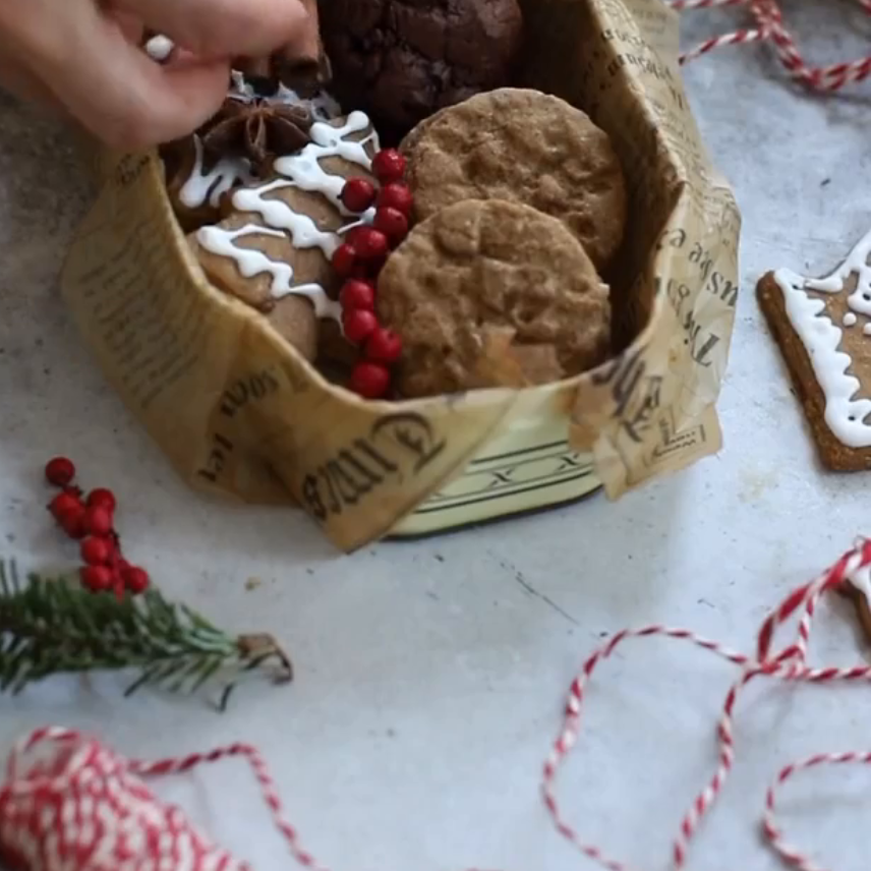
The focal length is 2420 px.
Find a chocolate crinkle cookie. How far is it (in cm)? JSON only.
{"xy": [492, 302], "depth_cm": 65.3}
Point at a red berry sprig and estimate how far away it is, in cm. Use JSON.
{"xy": [367, 267], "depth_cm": 67.6}
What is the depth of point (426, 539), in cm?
67.4
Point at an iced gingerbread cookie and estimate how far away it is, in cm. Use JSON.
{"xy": [290, 232], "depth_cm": 67.7}
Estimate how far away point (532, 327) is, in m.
0.65
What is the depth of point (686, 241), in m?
0.66
